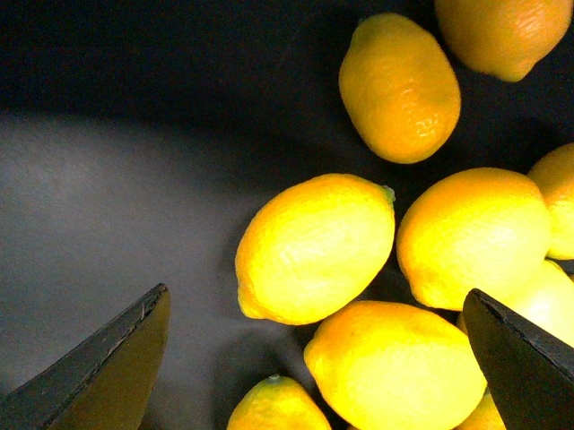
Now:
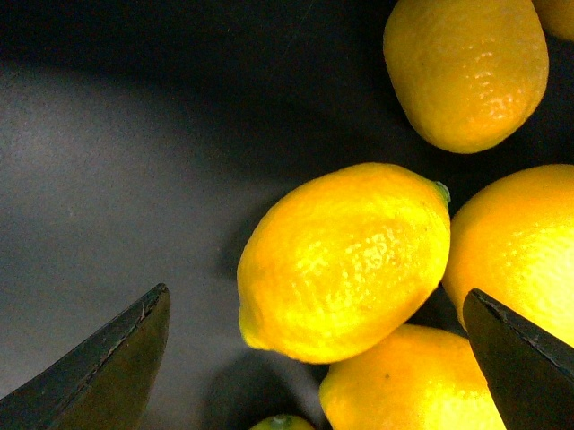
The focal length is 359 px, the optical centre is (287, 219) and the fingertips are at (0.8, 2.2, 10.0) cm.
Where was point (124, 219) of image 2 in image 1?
[145, 228]
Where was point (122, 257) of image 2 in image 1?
[145, 258]
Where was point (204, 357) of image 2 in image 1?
[213, 334]
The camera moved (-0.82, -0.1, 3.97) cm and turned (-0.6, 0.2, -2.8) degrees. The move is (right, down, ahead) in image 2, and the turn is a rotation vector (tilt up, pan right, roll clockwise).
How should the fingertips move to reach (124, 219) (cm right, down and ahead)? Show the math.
Match in image 1: (145, 228)
Lens distortion: small
With the camera's turn undone = (145, 228) rotated by (0.6, -0.2, 2.8) degrees = (143, 217)
Parallax in x = 143 - 124 = 19 px
Pixels from centre = 143 - 287 = -144 px
Depth = (focal length * move right - pixels from centre * move ahead) / parallax = (359 * (-0.82) - (-144) * 3.97) / 19 = (-294.38 - (-571.68)) / 19 = 277.3 / 19 = 14.6 cm
Right of the camera = (x - centre x) * depth / focal length = (124 - 287) * 14.6 / 359 = -6.6 cm
Down from the camera = (y - centre y) * depth / focal length = (219 - 219) * 14.6 / 359 = 0.0 cm
From the fingertips = (right, down, depth) - fingertips = (-6.6, 0.0, 14.6) - (0.8, 2.2, 10.0) = (-7.4, -2.2, 4.6) cm
Between the fingers? no
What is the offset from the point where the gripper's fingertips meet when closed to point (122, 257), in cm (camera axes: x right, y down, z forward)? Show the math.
Match in image 1: (145, 258)
Lens distortion: small
With the camera's turn undone = (145, 258) rotated by (0.6, -0.2, 2.8) degrees = (142, 247)
Parallax in x = 142 - 122 = 20 px
Pixels from centre = 142 - 287 = -145 px
Depth = (focal length * move right - pixels from centre * move ahead) / parallax = (359 * (-0.82) - (-145) * 3.97) / 20 = (-294.38 - (-575.65)) / 20 = 281.27 / 20 = 14.1 cm
Right of the camera = (x - centre x) * depth / focal length = (122 - 287) * 14.1 / 359 = -6.5 cm
Down from the camera = (y - centre y) * depth / focal length = (257 - 219) * 14.1 / 359 = 1.5 cm
From the fingertips = (right, down, depth) - fingertips = (-6.5, 1.5, 14.1) - (0.8, 2.2, 10.0) = (-7.3, -0.7, 4.1) cm
Between the fingers? no
